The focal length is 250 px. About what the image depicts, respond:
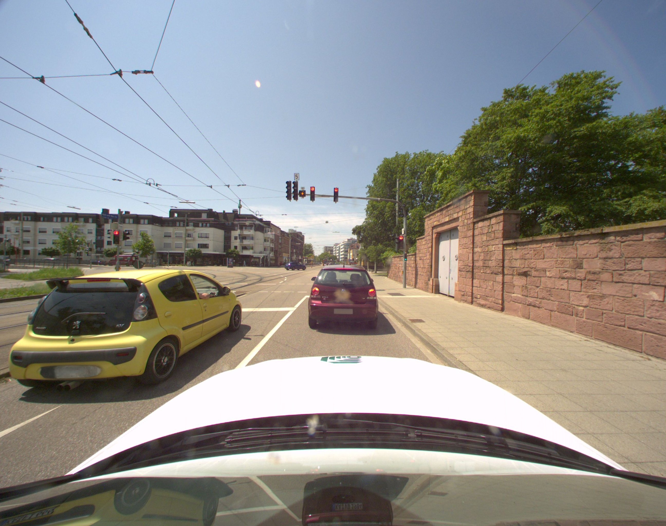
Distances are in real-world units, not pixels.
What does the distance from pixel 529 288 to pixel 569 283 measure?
1.06 meters

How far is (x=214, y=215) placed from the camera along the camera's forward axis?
71559mm

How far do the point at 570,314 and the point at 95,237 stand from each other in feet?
286

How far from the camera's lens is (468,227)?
879 centimetres

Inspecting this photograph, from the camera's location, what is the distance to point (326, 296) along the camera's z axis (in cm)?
551

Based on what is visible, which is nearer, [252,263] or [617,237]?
[617,237]

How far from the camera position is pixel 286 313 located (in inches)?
286

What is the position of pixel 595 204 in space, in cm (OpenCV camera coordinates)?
(1151, -252, 1112)

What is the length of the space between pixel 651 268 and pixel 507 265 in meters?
3.14

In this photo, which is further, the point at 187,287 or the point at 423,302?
the point at 423,302

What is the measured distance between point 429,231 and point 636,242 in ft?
29.2

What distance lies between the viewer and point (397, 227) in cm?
2395

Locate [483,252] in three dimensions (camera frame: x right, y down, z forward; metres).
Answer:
(4.60, -0.28, 7.85)

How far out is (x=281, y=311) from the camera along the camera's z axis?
7.54 metres

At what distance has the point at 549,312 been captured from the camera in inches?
214

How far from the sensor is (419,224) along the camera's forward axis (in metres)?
20.1

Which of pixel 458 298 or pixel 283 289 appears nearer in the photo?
pixel 458 298

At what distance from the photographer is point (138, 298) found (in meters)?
3.12

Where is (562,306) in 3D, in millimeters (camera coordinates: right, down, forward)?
(4606, 897, 5096)

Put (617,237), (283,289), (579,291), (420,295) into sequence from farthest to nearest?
(283,289) → (420,295) → (579,291) → (617,237)

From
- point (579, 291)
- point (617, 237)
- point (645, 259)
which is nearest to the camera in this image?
point (645, 259)

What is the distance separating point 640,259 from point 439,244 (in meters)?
8.29

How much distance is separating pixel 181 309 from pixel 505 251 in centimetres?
771
